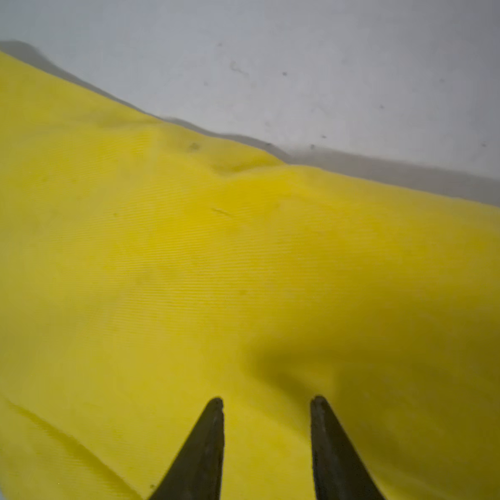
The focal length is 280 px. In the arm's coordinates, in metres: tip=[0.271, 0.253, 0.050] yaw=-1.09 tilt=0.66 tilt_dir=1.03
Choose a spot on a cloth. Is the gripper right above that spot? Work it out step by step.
Cloth: pixel (122, 270)
Where the gripper would land: (284, 386)
Offset right in the picture ~ -0.084 m
Offset up in the picture ~ 0.045 m
Picture right, in the arm's axes = (cos(yaw), sin(yaw)) = (cos(-1.09), sin(-1.09)) = (0.462, -0.887)
Picture up, in the arm's axes = (-sin(yaw), cos(yaw)) = (0.887, 0.462)
Move = offset right * picture right + offset up * picture up = -0.084 * (0.462, -0.887) + 0.045 * (0.887, 0.462) = (0.001, 0.095) m
Goal = tip + move = (0.271, 0.253) + (0.001, 0.095) = (0.272, 0.348) m
Distance to move = sqrt(0.001**2 + 0.095**2) = 0.095 m
Lined up (within 0.02 m)? 0.095 >= 0.02, so no
